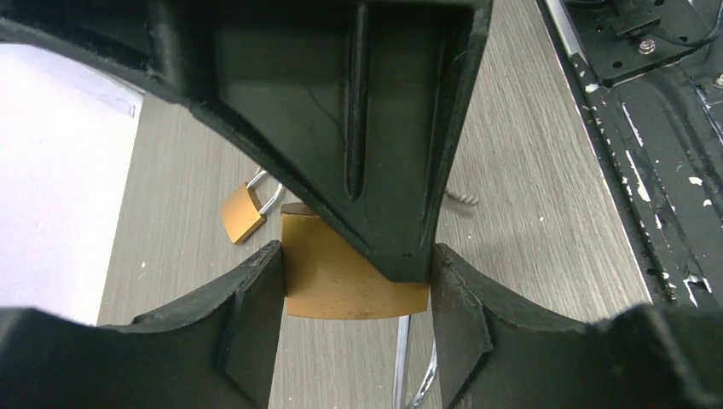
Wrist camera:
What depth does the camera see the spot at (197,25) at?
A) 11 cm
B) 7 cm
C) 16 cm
B
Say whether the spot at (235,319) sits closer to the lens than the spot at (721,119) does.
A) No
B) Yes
B
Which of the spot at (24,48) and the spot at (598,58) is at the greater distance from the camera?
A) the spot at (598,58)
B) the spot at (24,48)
B
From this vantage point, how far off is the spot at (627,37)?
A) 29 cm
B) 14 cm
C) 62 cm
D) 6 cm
A
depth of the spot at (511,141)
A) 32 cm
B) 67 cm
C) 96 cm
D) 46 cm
A
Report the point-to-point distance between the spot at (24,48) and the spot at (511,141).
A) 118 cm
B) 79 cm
B
